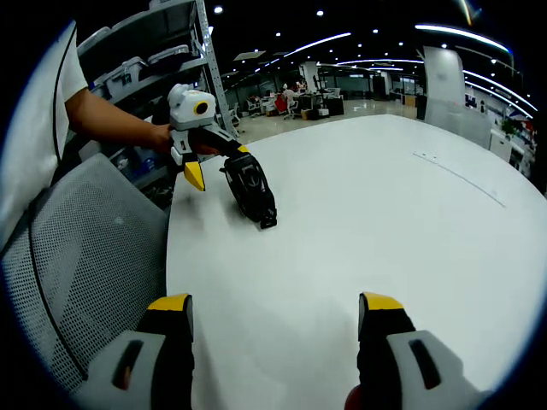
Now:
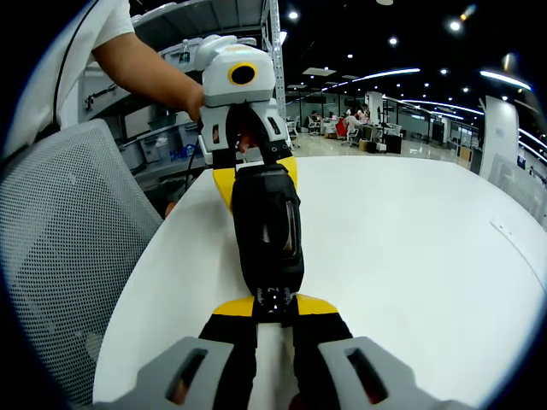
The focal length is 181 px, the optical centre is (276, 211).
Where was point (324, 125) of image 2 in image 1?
[263, 104]
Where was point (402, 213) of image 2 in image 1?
[332, 163]
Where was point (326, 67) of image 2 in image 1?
[256, 50]
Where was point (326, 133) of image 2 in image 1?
[267, 112]
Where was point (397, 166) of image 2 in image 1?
[330, 130]
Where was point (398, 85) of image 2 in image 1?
[331, 51]
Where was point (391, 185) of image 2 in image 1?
[323, 147]
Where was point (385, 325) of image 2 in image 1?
[327, 217]
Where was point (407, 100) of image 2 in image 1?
[342, 62]
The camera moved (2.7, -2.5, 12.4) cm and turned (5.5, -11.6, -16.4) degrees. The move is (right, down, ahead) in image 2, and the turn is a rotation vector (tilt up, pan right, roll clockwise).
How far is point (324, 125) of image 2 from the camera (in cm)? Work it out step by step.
Match in image 1: (263, 104)
Lens distortion: too large to triangulate
Estimated depth ~ 502.1 cm
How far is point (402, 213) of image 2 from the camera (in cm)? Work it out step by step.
Match in image 1: (332, 163)
Lens distortion: too large to triangulate
Estimated depth ~ 21.3 cm
